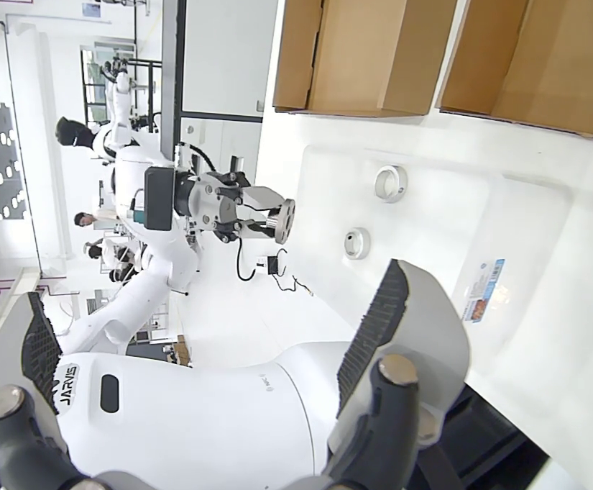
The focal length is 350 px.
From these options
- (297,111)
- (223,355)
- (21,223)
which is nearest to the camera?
(297,111)

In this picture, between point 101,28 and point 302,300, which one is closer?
point 302,300

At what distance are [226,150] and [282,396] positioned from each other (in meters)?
0.857

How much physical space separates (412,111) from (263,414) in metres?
0.428

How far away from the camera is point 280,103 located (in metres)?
0.673

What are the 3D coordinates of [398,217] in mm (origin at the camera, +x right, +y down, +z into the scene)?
(130, -35, 502)

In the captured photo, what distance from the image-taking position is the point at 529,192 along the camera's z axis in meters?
0.359

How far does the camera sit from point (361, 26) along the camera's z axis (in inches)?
22.21

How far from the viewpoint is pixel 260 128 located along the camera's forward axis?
1.167 metres

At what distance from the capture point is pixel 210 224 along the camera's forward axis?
431mm

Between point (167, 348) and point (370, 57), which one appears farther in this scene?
point (167, 348)

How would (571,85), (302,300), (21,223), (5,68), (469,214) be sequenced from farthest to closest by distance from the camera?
1. (21,223)
2. (5,68)
3. (302,300)
4. (469,214)
5. (571,85)

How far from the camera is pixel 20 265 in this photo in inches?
199.84

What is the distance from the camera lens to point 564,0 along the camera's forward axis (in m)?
0.325

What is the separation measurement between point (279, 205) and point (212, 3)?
0.851 m

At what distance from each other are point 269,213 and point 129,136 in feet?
5.631

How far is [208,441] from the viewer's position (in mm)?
401

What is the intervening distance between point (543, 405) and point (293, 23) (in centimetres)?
66.3

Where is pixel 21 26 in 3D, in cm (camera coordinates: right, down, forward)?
(-378.5, -309.4, 423.1)

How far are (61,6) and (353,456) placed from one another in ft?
20.761

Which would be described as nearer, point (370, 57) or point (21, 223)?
point (370, 57)

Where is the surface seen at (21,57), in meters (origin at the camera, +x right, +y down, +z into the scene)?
(-3.891, -2.731, 4.354)

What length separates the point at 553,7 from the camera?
0.333m
